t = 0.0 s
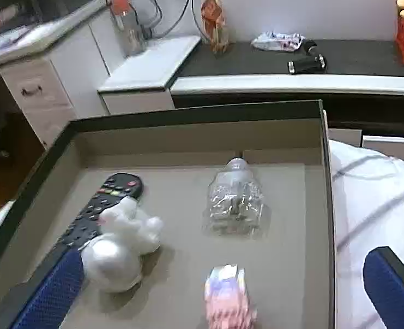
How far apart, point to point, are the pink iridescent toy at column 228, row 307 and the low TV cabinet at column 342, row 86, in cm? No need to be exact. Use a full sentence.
Between the pink iridescent toy at column 228, row 307 and the low TV cabinet at column 342, row 86, the distance is 91cm.

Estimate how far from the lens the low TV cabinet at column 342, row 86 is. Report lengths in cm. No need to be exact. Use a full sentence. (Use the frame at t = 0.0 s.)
The camera depth at the low TV cabinet at column 342, row 86 is 93cm.

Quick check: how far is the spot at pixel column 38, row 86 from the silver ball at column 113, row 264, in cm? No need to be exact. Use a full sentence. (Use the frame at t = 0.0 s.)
The segment joining the spot at pixel column 38, row 86 and the silver ball at column 113, row 264 has a length of 106cm.

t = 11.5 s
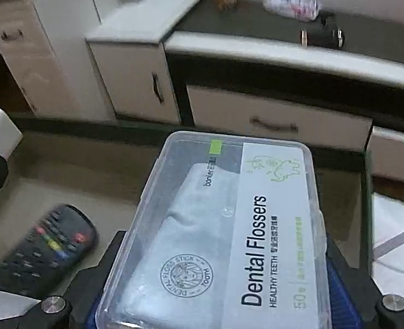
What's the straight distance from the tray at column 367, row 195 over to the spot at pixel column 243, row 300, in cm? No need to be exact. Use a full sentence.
The spot at pixel column 243, row 300 lies at a distance from the tray at column 367, row 195 of about 11cm.

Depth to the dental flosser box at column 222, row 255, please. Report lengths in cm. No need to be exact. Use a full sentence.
As far as I can tell, the dental flosser box at column 222, row 255 is 9cm from the camera.

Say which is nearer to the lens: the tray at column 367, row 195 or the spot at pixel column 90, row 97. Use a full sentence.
Of the two, the tray at column 367, row 195 and the spot at pixel column 90, row 97, the one nearest the camera is the tray at column 367, row 195.

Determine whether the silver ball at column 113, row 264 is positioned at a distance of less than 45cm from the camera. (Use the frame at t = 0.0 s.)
yes

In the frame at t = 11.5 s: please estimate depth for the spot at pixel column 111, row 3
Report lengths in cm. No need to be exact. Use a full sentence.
The distance between the lens and the spot at pixel column 111, row 3 is 113cm.

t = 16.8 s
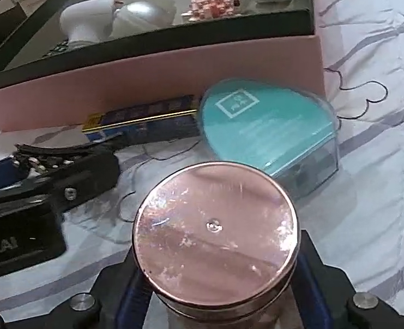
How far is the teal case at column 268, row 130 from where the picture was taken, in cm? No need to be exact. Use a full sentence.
The camera's distance to the teal case at column 268, row 130 comes out to 14cm.

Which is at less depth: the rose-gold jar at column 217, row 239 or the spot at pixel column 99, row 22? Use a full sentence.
From the camera's viewpoint, the closer of the rose-gold jar at column 217, row 239 and the spot at pixel column 99, row 22 is the rose-gold jar at column 217, row 239.

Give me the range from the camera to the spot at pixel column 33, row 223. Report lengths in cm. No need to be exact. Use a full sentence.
The camera is separated from the spot at pixel column 33, row 223 by 9cm.

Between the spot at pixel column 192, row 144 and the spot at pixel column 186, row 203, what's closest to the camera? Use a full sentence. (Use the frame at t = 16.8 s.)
Between the spot at pixel column 192, row 144 and the spot at pixel column 186, row 203, the one closer to the camera is the spot at pixel column 186, row 203.

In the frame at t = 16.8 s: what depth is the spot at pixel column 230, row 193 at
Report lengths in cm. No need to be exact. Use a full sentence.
Measured from the camera, the spot at pixel column 230, row 193 is 10cm away.

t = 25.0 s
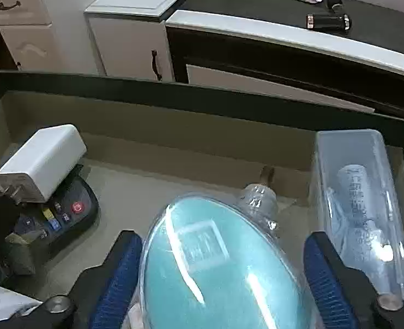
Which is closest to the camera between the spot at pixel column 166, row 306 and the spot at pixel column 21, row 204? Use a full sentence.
Depth-wise, of the spot at pixel column 166, row 306 and the spot at pixel column 21, row 204, the nearer is the spot at pixel column 166, row 306.

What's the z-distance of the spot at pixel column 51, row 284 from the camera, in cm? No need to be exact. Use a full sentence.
Along the camera's viewing axis, the spot at pixel column 51, row 284 is 17cm out.

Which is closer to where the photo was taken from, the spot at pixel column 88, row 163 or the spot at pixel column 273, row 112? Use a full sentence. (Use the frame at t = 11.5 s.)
Comparing the spot at pixel column 88, row 163 and the spot at pixel column 273, row 112, the smaller distance from the camera belongs to the spot at pixel column 88, row 163.

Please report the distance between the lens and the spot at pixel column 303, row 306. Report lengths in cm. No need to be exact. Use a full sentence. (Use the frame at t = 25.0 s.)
The depth of the spot at pixel column 303, row 306 is 10cm.

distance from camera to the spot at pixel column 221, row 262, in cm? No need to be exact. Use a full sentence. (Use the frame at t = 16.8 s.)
The spot at pixel column 221, row 262 lies at roughly 9cm from the camera.

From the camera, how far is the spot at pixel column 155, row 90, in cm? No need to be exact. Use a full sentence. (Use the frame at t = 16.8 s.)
Seen from the camera, the spot at pixel column 155, row 90 lies at a depth of 19cm.

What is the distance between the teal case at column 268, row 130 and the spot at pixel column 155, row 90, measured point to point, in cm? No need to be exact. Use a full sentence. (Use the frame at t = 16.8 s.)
The spot at pixel column 155, row 90 lies at a distance from the teal case at column 268, row 130 of about 8cm.

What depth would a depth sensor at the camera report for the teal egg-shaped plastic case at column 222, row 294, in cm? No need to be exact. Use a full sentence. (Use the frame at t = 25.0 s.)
The camera is separated from the teal egg-shaped plastic case at column 222, row 294 by 9cm.

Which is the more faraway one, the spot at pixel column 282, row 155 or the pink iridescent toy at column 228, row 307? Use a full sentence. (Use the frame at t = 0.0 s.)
Measured from the camera, the farther of the spot at pixel column 282, row 155 and the pink iridescent toy at column 228, row 307 is the spot at pixel column 282, row 155.

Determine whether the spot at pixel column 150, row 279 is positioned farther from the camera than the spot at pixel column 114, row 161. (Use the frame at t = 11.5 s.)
no

